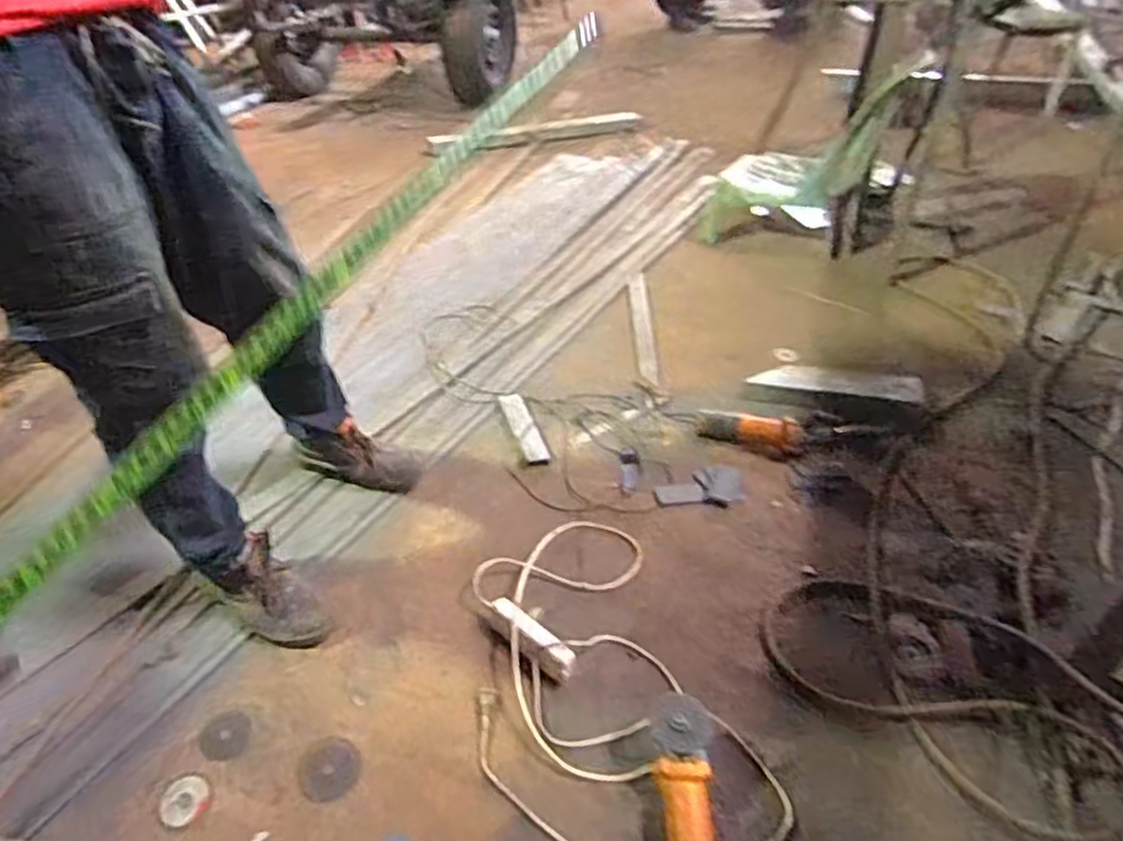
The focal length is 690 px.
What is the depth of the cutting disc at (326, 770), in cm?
100.8
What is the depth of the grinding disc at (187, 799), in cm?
98.1
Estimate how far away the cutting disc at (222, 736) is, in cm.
106.1
